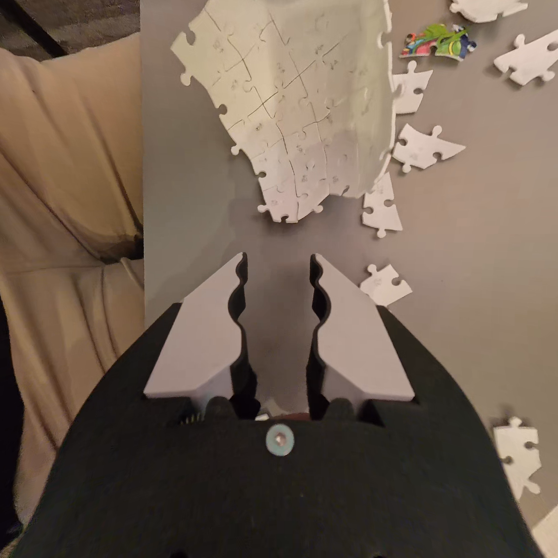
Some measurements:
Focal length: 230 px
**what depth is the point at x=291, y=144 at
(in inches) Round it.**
7 inches

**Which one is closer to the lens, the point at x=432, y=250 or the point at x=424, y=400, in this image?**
the point at x=424, y=400

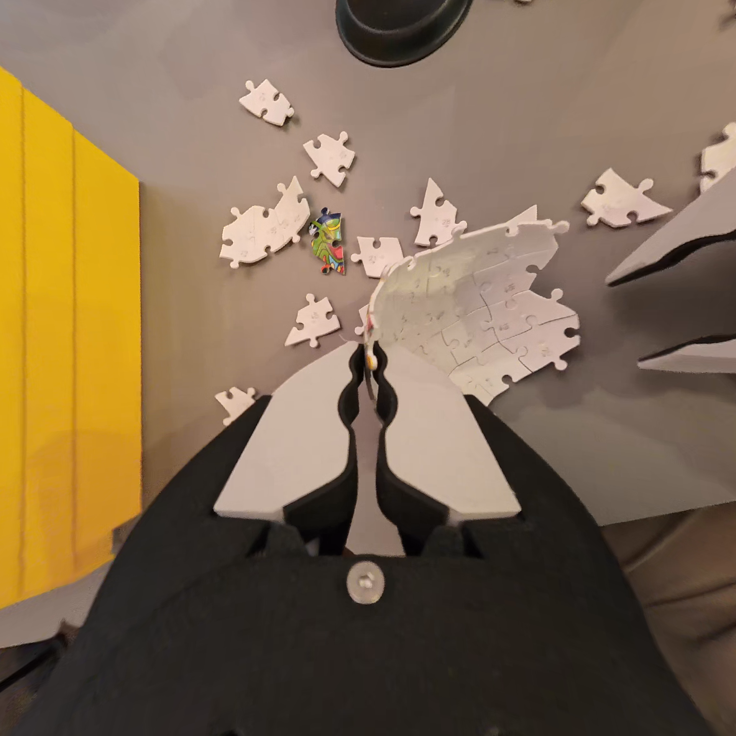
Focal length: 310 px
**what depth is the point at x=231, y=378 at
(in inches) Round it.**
9 inches

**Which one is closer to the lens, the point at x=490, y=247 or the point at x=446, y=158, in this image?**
the point at x=490, y=247

